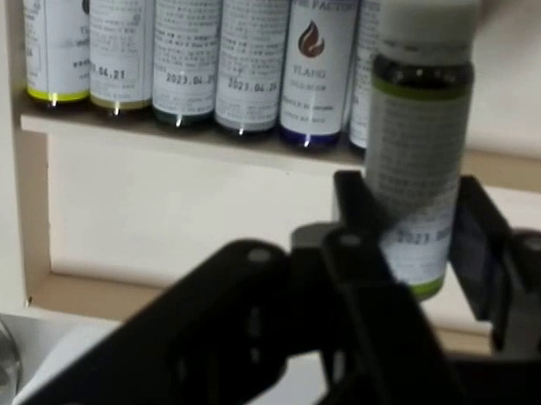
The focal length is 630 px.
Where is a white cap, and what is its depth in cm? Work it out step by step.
Location: (427, 9)
Endpoints: (379, 20), (476, 28)
Size in pixels = sqrt((476 - 379)**2 + (28 - 20)**2) = 97 px
True size ~ 2.3 cm
Distance = focal length * true size / size in pixels = 630 * 2.3 / 97 = 14.9 cm
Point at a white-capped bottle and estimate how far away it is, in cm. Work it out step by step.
Location: (423, 71)
Endpoints: (368, 133), (464, 145)
Size in pixels = sqrt((464 - 368)**2 + (145 - 133)**2) = 97 px
True size ~ 2.4 cm
Distance = focal length * true size / size in pixels = 630 * 2.4 / 97 = 15.6 cm
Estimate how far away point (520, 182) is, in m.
0.240
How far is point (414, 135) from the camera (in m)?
0.153
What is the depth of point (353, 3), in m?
0.217
